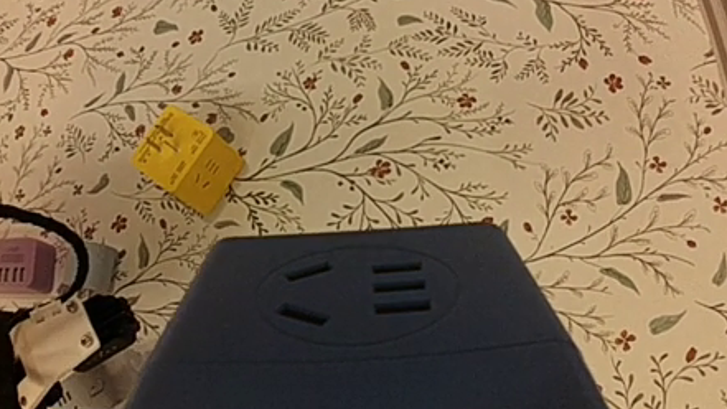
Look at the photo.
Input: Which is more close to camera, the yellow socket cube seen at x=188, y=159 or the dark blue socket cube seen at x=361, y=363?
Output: The dark blue socket cube.
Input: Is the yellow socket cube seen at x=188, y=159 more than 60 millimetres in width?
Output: Yes.
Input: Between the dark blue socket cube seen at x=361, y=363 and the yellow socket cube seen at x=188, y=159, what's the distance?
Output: About 37.8 centimetres.
